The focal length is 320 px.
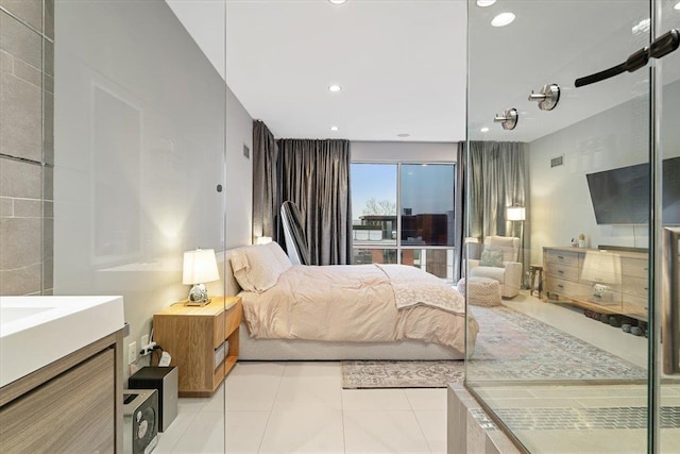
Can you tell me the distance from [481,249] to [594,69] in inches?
29.7

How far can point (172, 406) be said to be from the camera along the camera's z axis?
1799 mm

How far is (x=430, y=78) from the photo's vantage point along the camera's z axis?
9.92 feet

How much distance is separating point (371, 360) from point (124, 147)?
2.36 meters

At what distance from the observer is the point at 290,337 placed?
2660 millimetres

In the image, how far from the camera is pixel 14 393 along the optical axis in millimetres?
541

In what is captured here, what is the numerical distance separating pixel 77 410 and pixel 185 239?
1.35 metres

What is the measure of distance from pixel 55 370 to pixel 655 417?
1.28m

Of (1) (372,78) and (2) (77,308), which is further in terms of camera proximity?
(1) (372,78)

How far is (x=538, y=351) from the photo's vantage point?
1.15 meters

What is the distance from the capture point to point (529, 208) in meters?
1.19

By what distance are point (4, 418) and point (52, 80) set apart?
1225 millimetres

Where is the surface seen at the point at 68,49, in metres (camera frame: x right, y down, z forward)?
(-1.08, -0.70, 1.26)

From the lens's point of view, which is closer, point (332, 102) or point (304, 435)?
point (304, 435)

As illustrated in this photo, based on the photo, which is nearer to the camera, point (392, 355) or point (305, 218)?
point (392, 355)

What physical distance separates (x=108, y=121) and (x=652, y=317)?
80.2 inches

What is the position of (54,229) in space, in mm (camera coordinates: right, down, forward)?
(-1099, 8, 1220)

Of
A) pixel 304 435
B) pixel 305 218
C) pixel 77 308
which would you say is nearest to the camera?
pixel 77 308

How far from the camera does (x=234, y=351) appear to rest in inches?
106

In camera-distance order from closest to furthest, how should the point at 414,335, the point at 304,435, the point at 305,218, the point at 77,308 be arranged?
the point at 77,308
the point at 304,435
the point at 414,335
the point at 305,218

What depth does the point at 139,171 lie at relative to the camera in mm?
1640

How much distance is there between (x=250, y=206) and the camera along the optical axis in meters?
4.27

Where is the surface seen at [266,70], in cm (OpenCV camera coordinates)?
(-68, -143, 290)
